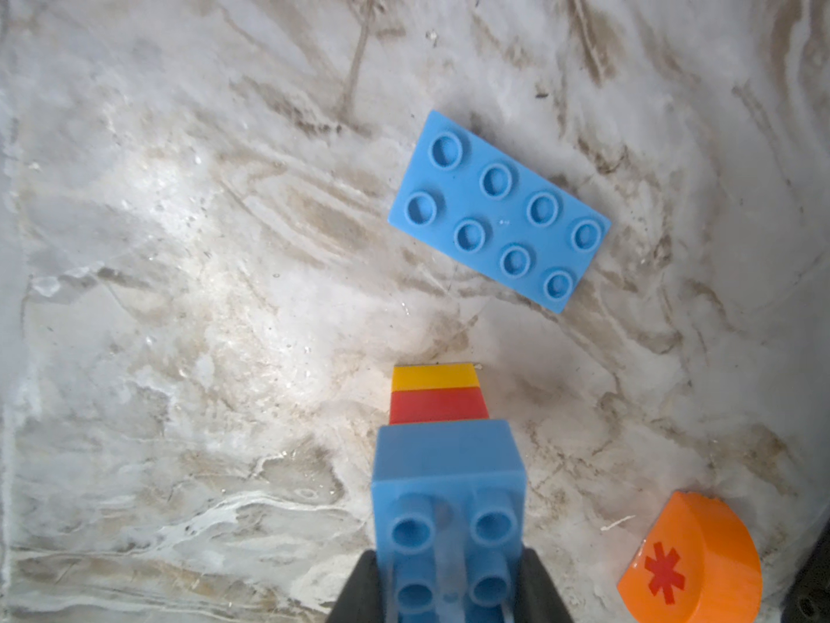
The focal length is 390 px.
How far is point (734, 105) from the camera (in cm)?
13.2
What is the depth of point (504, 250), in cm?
12.0
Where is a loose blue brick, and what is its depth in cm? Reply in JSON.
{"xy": [498, 208], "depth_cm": 11.9}
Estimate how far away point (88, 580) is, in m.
0.179
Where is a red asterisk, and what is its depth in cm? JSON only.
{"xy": [693, 575], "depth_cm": 17.2}
